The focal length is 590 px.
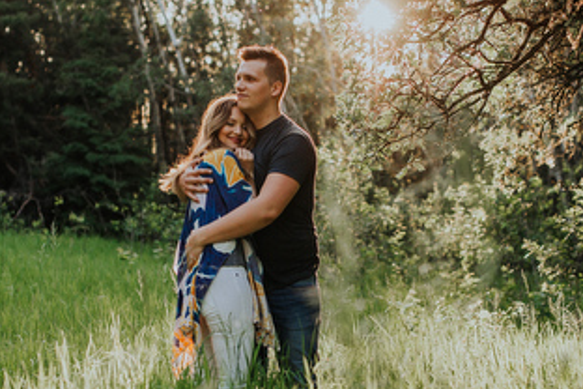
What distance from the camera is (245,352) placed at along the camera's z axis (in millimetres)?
2821

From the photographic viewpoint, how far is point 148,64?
69.8 ft

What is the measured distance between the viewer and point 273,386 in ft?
9.76

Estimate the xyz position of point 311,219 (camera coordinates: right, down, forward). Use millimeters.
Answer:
(109, 146, 3294)

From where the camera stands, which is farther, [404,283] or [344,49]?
[404,283]

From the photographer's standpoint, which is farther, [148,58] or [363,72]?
[148,58]

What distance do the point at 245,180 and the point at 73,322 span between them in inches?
119

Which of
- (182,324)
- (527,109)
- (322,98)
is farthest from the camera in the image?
(322,98)

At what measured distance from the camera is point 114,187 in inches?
770

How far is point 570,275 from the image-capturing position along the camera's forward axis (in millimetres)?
5933

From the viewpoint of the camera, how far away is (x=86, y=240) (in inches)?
565

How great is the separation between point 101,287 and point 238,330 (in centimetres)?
492

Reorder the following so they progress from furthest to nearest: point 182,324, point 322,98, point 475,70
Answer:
point 322,98 → point 475,70 → point 182,324

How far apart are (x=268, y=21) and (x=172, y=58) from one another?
4519 mm

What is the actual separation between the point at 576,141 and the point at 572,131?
3.38ft

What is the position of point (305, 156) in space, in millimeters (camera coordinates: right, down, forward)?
(71, -189, 3019)

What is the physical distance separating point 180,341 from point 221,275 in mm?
415

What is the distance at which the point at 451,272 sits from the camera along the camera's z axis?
25.1 ft

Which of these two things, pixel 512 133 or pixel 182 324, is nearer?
pixel 182 324

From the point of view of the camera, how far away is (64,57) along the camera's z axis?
23.5 m

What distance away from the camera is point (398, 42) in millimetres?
4488

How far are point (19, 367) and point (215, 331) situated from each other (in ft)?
5.02

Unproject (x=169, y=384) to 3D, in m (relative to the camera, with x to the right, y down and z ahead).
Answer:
(-0.61, 0.95, 2.88)
